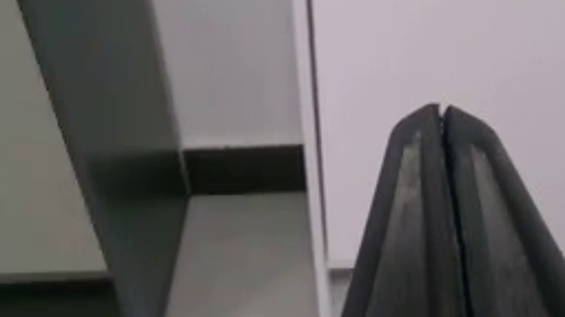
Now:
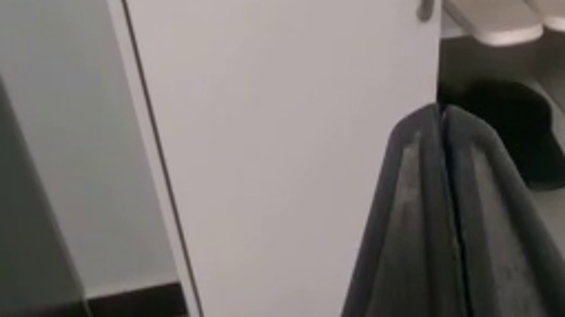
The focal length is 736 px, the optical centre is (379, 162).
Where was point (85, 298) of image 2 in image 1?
[181, 148]
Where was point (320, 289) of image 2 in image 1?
[480, 108]
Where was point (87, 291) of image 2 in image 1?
[185, 141]
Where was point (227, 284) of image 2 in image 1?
[360, 71]
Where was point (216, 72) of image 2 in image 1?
out of view
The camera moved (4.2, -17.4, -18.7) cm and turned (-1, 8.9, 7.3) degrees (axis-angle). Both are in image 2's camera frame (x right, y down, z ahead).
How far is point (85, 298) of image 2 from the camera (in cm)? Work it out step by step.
Match in image 1: (181, 148)
Lens distortion: small
With the camera's turn undone = (181, 148) rotated by (1, -8.9, -7.3) degrees = (51, 168)
Parallax in y = 168 − 298 = -130 px
Pixels from centre = 168 − 162 = 6 px
Depth = (focal length × move down − pixels from centre × move ahead) / parallax = (736 × (-17.4) − 6 × (-18.7)) / (-130) = (-12806.4 − (-112.2)) / (-130) = -12694.2 / (-130) = 97.6 cm
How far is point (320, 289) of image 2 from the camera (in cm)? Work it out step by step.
Match in image 1: (480, 108)
Lens distortion: small
With the camera's turn undone = (480, 108) rotated by (1, -8.9, -7.3) degrees = (357, 91)
Parallax in y = 91 − 289 = -198 px
Pixels from centre = 91 − 162 = -71 px
Depth = (focal length × move down − pixels from centre × move ahead) / parallax = (736 × (-17.4) − (-71) × (-18.7)) / (-198) = (-12806.4 − 1327.7) / (-198) = -14134.1 / (-198) = 71.4 cm
